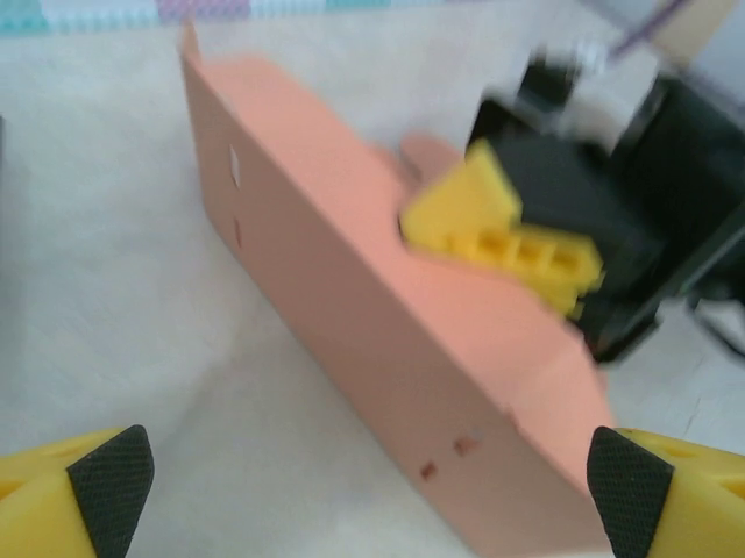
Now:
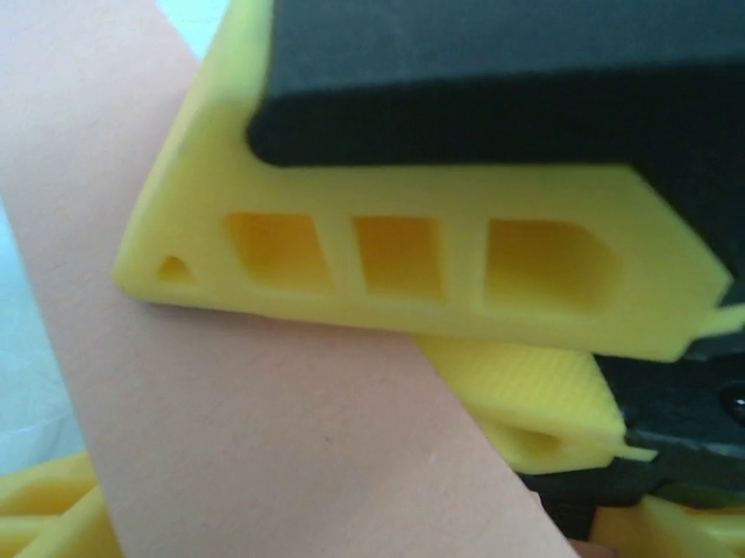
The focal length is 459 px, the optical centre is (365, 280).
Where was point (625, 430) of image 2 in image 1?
moved
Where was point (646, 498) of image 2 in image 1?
on the gripper
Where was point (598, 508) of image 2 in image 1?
on the gripper
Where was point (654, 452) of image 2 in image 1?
on the gripper
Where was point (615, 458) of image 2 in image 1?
on the gripper
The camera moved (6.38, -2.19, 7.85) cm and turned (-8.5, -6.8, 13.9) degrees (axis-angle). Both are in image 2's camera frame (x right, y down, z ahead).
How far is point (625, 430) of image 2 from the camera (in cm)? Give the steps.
Same point in image 1: it moved, so can't triangulate
Estimated depth ≈ 5.0 cm
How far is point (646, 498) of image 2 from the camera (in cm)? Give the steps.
Same point in image 1: it moves with the camera, so can't triangulate
Estimated depth ≈ 6.3 cm
